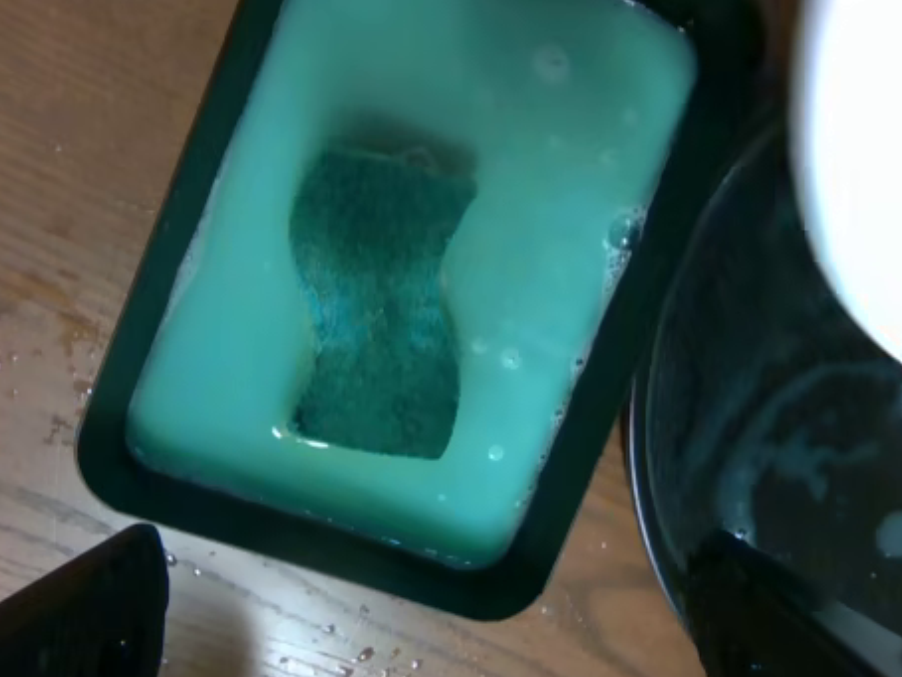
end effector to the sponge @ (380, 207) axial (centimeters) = 18
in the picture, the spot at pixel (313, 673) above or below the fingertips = below
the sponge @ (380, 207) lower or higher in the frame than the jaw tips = higher
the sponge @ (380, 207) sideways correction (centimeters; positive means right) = -2
